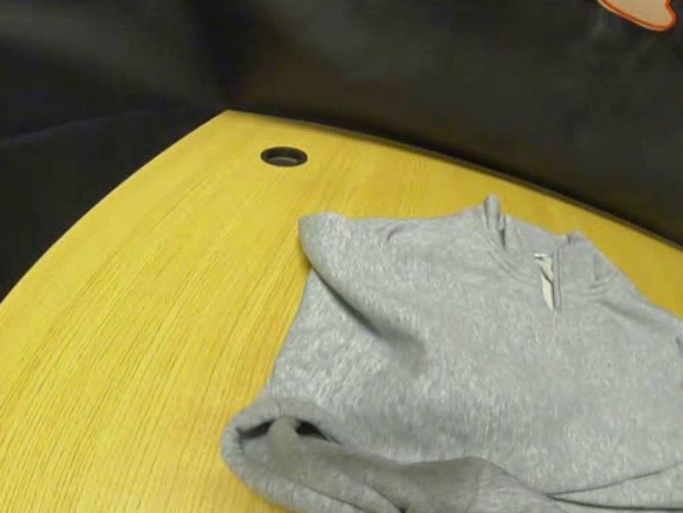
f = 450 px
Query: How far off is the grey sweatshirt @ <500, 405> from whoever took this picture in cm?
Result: About 21.5 cm from the camera.
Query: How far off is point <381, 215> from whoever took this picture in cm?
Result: Approximately 44.0 cm.
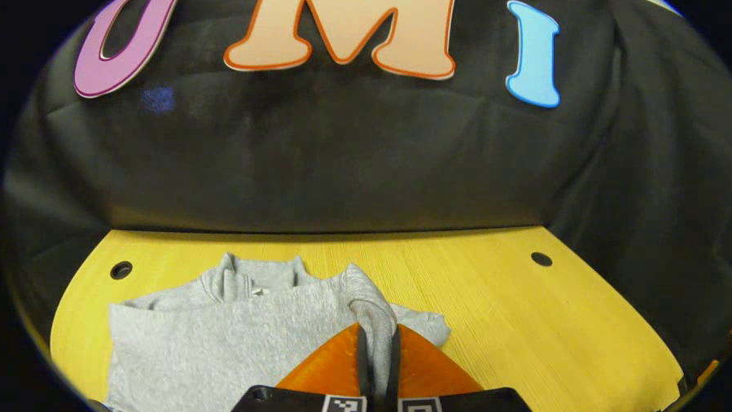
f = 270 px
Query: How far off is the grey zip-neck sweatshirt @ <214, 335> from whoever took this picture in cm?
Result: About 22.8 cm from the camera.
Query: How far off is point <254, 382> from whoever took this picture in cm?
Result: Approximately 18.6 cm.
